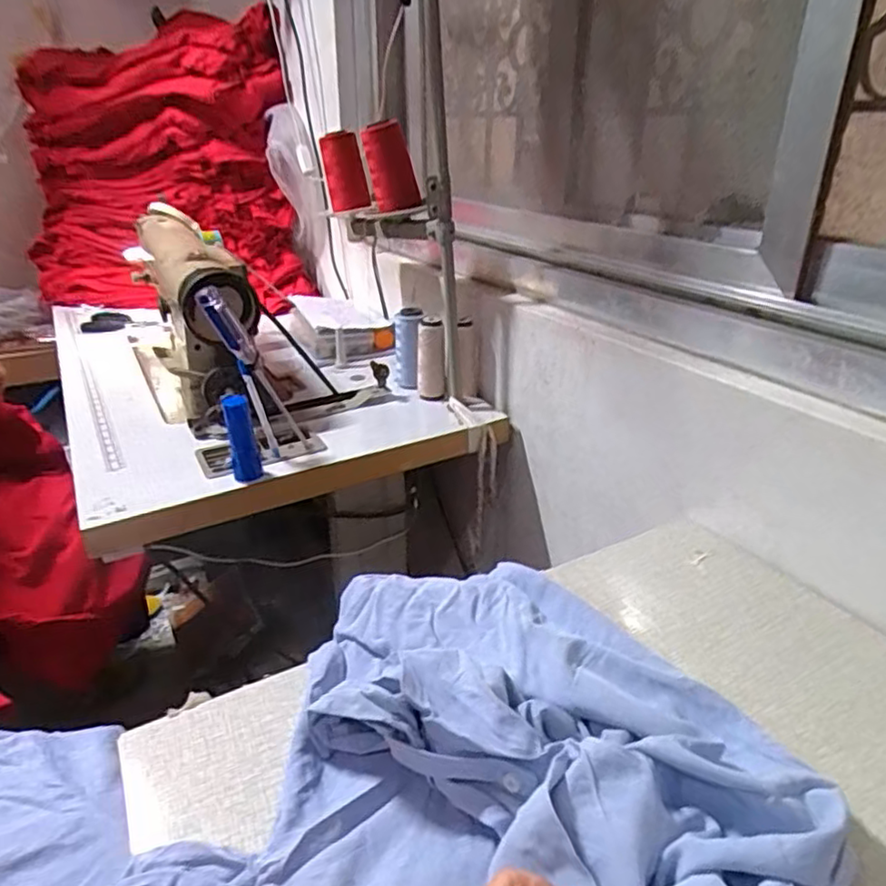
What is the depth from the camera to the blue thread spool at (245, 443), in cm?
72.5
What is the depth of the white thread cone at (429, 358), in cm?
94.1
